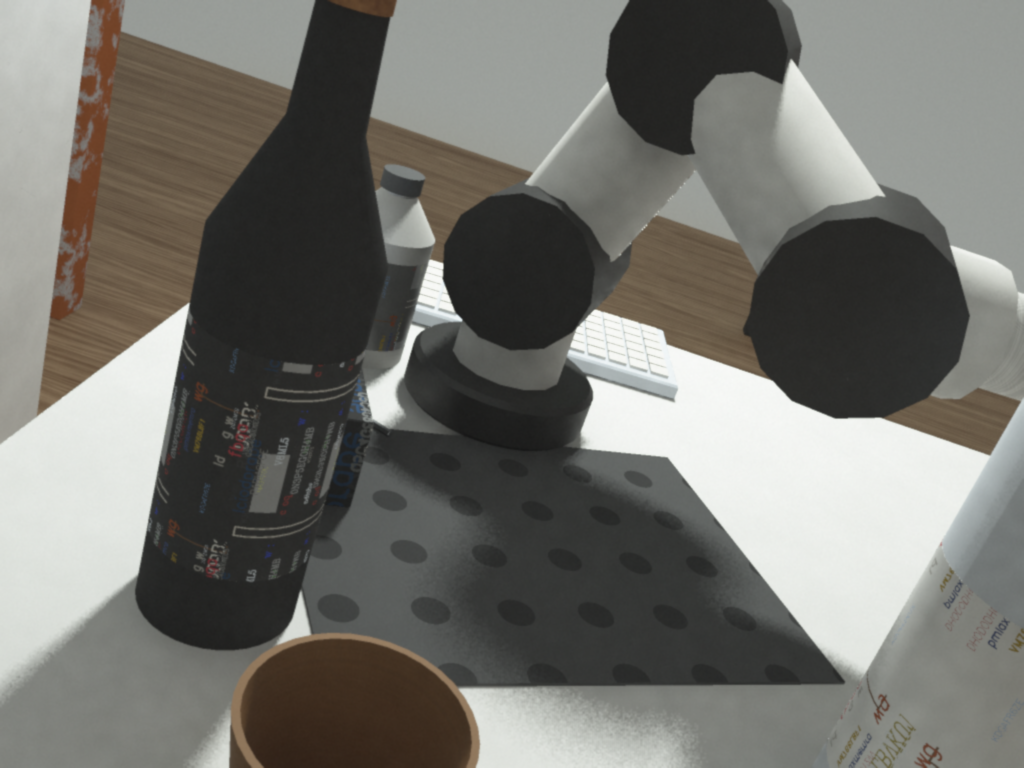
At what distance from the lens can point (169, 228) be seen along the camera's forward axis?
307.1 cm

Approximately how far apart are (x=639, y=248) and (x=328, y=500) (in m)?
3.949

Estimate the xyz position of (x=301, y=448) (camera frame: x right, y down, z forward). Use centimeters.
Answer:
(-8.8, 2.7, 44.0)

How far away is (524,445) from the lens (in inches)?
28.60

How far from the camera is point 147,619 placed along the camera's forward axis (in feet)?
1.575

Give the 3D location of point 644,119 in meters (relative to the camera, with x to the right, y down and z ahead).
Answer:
(0.079, -0.158, 0.628)

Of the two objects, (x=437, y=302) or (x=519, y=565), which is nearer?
(x=519, y=565)

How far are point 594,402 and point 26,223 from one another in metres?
0.579

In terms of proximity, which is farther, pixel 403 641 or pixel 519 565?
pixel 519 565

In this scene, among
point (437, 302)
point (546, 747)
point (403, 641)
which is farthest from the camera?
point (437, 302)

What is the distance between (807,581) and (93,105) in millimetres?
1981

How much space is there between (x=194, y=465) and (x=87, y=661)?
98mm

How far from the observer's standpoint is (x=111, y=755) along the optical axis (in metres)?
0.410

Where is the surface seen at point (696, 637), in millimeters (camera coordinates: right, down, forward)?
(105, 144, 597)

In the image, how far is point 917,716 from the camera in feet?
1.403

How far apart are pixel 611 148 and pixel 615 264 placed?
0.313ft

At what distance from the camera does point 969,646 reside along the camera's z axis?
1.343 ft

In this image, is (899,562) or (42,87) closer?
(899,562)

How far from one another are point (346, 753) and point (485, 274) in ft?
1.189

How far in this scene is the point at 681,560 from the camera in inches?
26.25

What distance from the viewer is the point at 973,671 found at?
409mm

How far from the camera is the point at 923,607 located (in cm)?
43.4

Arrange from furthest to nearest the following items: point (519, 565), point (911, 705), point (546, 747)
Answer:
1. point (519, 565)
2. point (546, 747)
3. point (911, 705)
